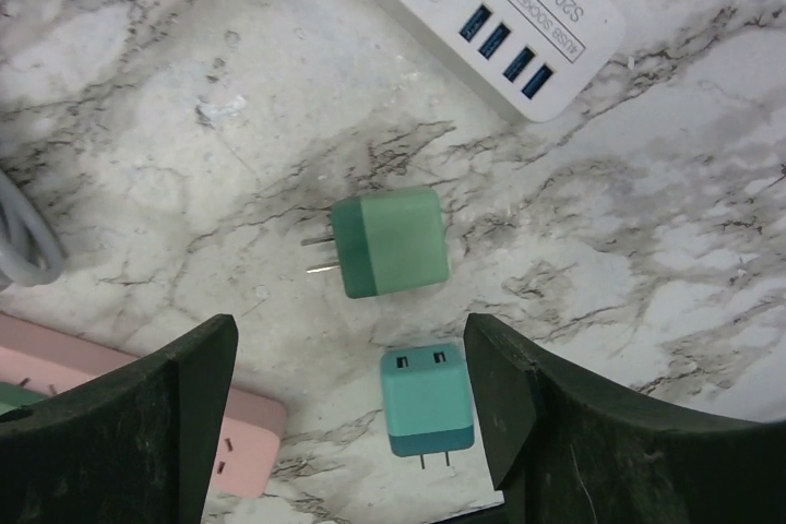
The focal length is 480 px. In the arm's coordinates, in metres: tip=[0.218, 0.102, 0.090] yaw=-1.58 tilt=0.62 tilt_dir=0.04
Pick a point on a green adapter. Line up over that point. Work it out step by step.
Green adapter: pixel (388, 224)
Spot straight below the gripper: (361, 276)
Offset right in the picture ≈ 0.011 m
Offset up in the picture ≈ 0.022 m
Picture right, in the arm's axes = (cos(yaw), sin(yaw)) = (cos(-1.58), sin(-1.58)) = (-0.009, -1.000)
Picture up, in the arm's axes = (-sin(yaw), cos(yaw)) = (1.000, -0.009)
Move = offset right × picture right + offset up × picture up = 0.011 × (-0.009, -1.000) + 0.022 × (1.000, -0.009) = (0.022, -0.011) m
Goal = tip + move = (0.218, 0.102) + (0.022, -0.011) = (0.240, 0.091) m
Distance to move = √(0.022² + (-0.011)²) = 0.025 m
Lined up already (within 0.02 m)? 0.025 ≥ 0.02, so no
